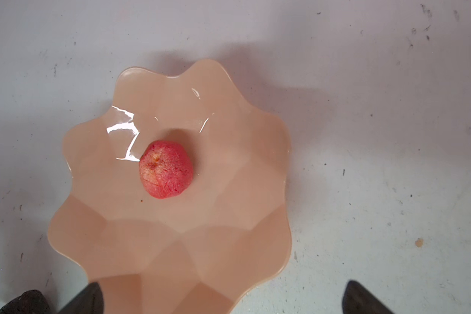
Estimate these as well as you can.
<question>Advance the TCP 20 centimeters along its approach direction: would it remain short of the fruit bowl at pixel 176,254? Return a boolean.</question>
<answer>False</answer>
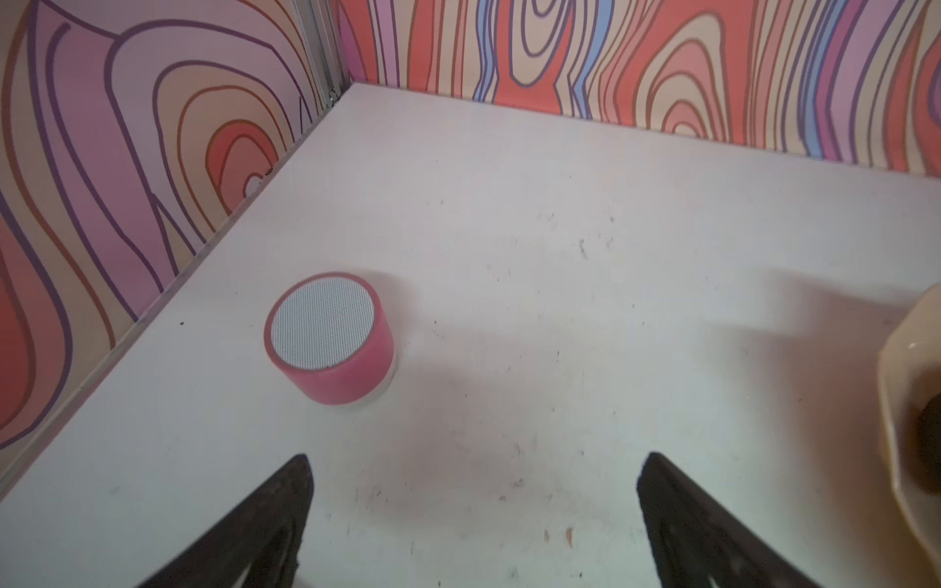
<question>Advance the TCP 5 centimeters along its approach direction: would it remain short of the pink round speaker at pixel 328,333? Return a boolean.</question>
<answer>True</answer>
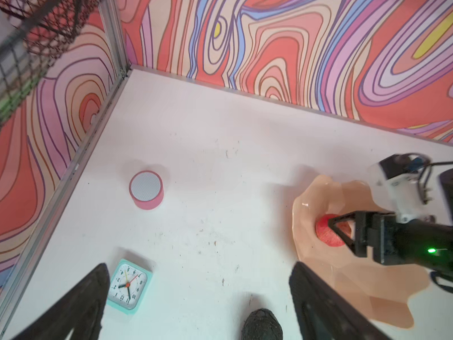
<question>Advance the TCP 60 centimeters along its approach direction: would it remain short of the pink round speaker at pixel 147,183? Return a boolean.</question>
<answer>False</answer>
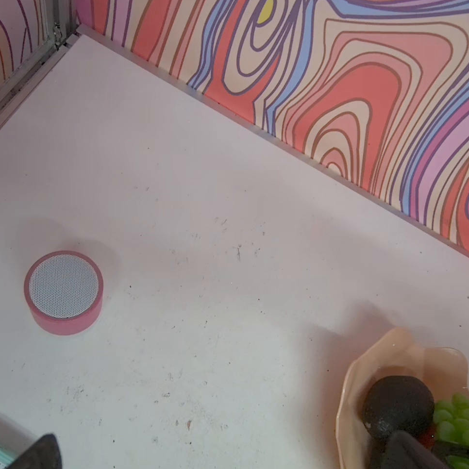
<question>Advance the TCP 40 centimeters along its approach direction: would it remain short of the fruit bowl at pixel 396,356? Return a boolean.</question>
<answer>False</answer>
